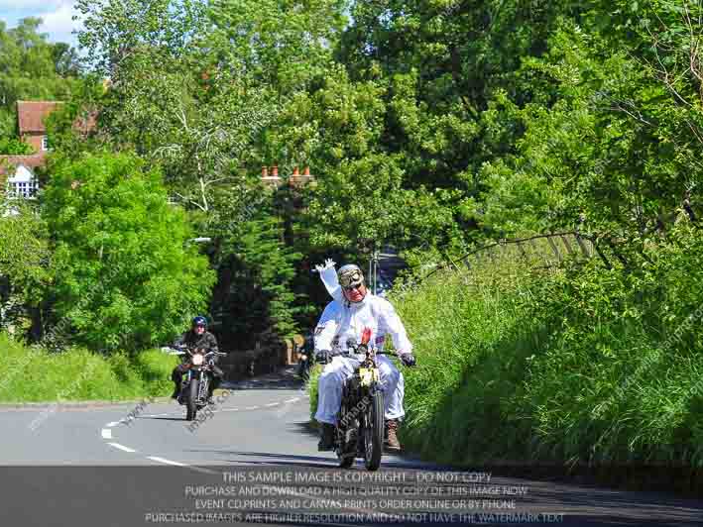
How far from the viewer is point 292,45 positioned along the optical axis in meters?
66.9

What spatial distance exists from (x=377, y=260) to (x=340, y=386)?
38.9 m

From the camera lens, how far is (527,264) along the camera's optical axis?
1899 centimetres

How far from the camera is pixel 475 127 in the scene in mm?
48079

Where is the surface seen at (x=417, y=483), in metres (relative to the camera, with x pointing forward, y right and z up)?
(11.80, 0.53, -1.76)

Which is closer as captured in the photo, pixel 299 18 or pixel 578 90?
pixel 578 90

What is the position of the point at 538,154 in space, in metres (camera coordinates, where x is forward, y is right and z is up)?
(34.61, 4.38, 2.56)

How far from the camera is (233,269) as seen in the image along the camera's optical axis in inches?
2354

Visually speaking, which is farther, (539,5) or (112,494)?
(539,5)

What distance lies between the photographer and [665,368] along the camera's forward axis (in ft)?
41.0

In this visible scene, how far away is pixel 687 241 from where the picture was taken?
1387cm

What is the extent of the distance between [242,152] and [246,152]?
15.6 inches

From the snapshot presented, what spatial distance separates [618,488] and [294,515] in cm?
386

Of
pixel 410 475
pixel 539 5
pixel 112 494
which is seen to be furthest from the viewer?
pixel 539 5

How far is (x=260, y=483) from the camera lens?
11.4 m

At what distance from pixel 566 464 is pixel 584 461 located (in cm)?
19

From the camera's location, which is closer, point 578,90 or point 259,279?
point 578,90

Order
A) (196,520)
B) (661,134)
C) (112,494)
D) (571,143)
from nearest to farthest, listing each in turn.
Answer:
(196,520), (112,494), (661,134), (571,143)

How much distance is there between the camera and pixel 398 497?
10.4 m

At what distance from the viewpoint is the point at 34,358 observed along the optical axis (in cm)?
4006

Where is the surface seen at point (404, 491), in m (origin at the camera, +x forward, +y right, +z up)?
(10.94, 0.39, -1.69)

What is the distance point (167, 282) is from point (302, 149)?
37.3 feet

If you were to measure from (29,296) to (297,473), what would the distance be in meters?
32.2
